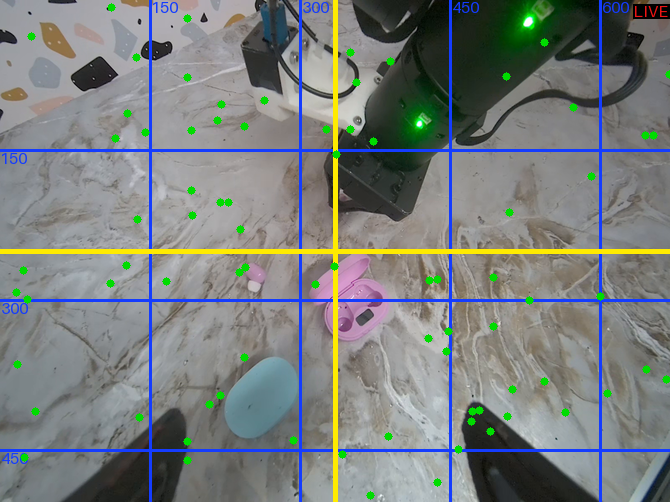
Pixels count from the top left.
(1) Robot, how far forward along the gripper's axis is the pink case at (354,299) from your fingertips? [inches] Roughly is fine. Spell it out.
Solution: six inches
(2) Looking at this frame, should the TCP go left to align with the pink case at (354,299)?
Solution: no
